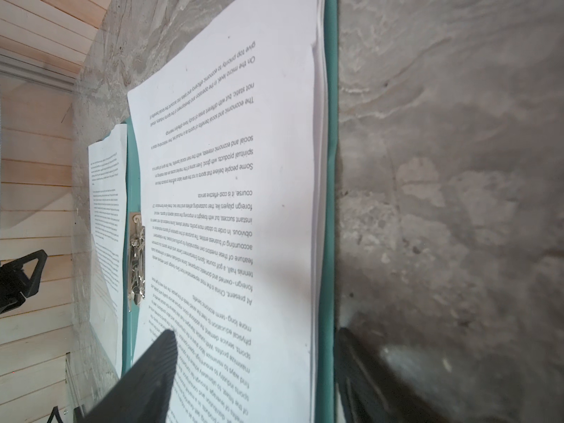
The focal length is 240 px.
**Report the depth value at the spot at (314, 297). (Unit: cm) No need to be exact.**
Maybe 11 centimeters.

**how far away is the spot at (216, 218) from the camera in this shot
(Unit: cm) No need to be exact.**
15 centimeters from the camera.

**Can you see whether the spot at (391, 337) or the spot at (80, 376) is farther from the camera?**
The spot at (80, 376), by depth.

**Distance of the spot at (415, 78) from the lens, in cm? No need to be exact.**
8 centimeters from the camera.

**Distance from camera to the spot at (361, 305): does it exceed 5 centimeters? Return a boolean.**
True

